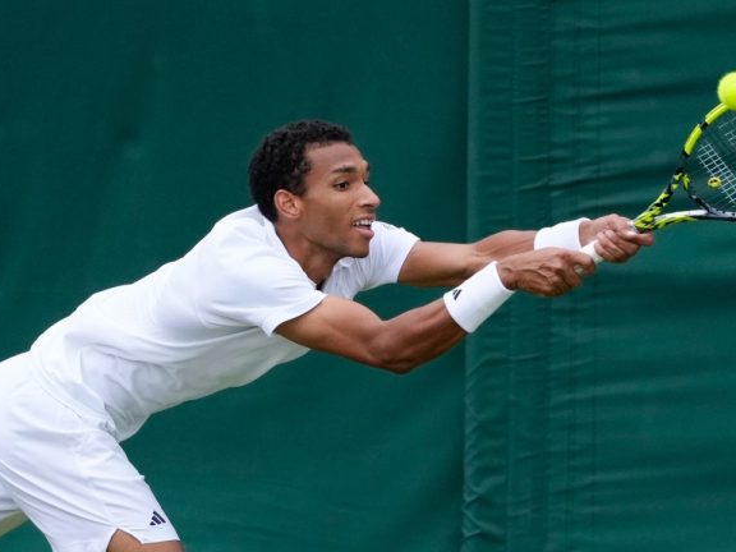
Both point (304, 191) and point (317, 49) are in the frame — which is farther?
point (317, 49)

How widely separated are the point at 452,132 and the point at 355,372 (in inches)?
35.7

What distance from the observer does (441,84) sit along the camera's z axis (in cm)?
1301

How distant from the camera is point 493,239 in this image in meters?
11.2

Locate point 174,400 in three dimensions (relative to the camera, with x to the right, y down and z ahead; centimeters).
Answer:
(-52, 33, 1084)

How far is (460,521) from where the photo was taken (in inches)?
514

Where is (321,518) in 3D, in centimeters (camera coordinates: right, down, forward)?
(-15, 80, 1336)

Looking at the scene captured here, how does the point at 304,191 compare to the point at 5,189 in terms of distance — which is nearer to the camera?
the point at 304,191

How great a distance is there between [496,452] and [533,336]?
405 millimetres

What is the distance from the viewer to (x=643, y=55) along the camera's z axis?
12187mm

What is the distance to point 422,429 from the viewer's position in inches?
519

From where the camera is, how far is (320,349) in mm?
10002

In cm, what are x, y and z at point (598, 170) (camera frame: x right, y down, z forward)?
(71, -32, 1234)

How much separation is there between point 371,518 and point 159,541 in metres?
3.08

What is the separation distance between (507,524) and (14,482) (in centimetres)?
258

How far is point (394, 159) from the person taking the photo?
13.2m

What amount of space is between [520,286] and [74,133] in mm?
4343

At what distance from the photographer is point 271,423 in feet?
44.3

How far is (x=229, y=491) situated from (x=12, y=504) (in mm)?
2707

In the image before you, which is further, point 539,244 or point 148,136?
point 148,136

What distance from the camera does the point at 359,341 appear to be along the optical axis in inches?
391
